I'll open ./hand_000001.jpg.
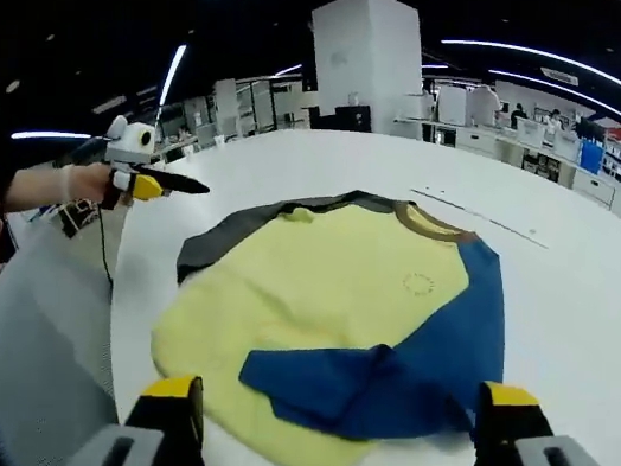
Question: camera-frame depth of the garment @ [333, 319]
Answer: 205 mm

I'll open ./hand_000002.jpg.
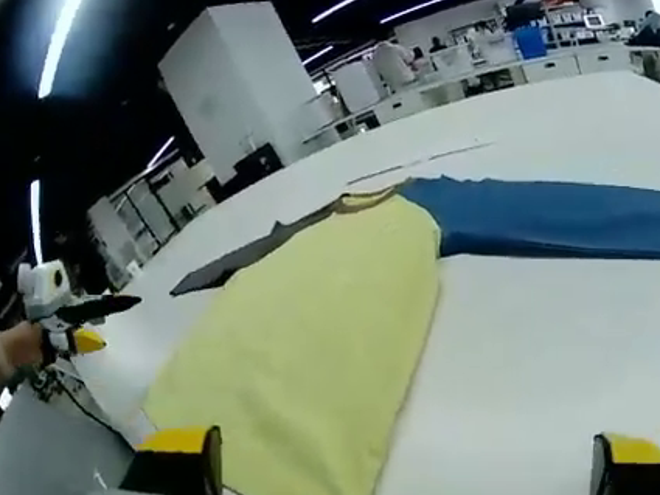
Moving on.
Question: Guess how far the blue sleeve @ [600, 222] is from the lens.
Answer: 190 mm

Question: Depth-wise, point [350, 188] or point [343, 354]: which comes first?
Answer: point [343, 354]

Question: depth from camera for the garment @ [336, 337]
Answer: 250 mm

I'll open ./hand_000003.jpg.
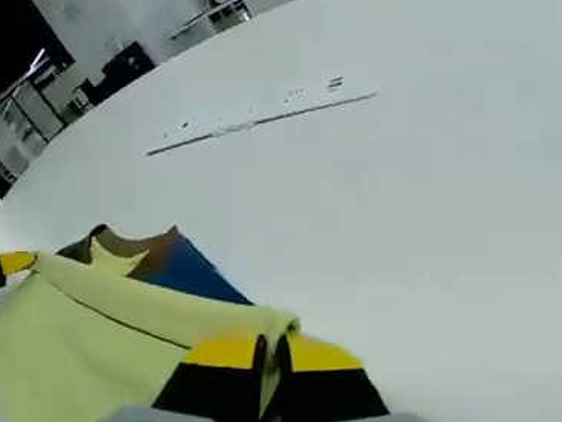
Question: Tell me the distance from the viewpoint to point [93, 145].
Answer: 632 mm

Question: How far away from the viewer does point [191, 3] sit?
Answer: 1949 mm

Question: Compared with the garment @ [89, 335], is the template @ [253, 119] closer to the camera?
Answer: nope

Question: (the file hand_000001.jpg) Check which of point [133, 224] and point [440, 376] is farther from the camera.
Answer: point [133, 224]

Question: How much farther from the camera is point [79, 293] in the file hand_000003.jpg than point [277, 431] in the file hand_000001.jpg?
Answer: 84 mm

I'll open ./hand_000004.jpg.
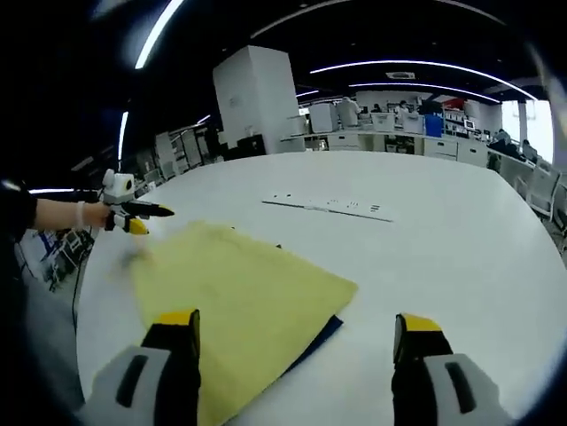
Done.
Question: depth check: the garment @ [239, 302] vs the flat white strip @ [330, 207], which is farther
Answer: the flat white strip

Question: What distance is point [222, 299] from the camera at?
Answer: 194 mm

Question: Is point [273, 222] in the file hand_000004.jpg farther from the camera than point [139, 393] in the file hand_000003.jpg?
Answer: yep

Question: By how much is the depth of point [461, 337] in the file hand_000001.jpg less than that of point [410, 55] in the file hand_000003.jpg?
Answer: 100 mm

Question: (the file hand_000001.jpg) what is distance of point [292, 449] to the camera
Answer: 113 mm

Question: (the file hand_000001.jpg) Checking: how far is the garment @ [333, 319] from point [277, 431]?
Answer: 106 mm

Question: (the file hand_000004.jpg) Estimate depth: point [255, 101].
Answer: 2211 mm

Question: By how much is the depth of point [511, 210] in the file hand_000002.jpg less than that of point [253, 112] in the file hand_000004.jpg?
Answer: 2040 mm

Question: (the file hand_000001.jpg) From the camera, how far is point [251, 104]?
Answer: 5490 mm

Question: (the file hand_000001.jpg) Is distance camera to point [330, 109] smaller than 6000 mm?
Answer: yep

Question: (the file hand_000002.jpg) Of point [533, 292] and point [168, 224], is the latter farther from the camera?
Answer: yep

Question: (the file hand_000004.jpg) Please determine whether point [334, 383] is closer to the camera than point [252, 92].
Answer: yep

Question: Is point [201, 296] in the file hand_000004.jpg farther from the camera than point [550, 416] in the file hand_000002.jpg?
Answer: yep

